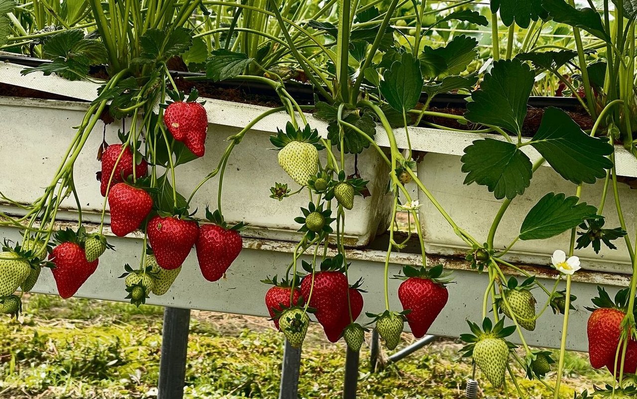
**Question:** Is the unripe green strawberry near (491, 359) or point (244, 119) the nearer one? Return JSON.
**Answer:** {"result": "unripe green strawberry near (491, 359)"}

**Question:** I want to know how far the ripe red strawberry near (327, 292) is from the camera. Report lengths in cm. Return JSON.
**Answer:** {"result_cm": 70}

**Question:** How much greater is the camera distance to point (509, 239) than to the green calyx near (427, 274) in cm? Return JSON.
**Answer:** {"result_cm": 12}

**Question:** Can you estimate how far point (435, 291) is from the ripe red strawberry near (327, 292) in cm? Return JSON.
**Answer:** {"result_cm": 8}

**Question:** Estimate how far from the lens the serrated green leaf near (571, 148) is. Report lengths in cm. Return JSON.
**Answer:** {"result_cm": 67}

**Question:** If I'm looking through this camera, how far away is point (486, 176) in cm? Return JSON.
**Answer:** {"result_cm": 70}

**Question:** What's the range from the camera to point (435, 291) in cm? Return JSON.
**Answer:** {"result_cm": 70}

